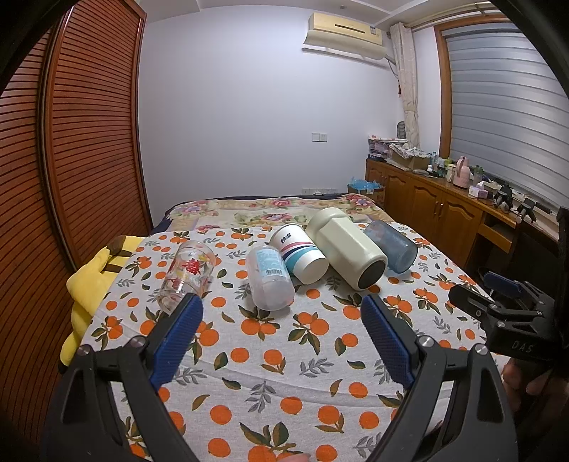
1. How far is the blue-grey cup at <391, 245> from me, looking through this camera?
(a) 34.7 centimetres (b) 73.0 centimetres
(a) 34.7 centimetres
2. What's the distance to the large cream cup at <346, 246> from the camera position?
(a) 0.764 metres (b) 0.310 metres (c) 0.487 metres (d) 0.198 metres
(b) 0.310 metres
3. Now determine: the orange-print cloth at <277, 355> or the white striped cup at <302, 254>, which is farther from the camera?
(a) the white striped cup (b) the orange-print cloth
(a) the white striped cup
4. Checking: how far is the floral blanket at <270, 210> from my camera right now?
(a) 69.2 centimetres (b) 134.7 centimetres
(b) 134.7 centimetres
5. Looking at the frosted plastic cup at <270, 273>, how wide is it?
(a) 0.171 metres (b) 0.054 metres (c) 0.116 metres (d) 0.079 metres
(b) 0.054 metres
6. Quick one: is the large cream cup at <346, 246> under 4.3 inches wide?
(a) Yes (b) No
(a) Yes
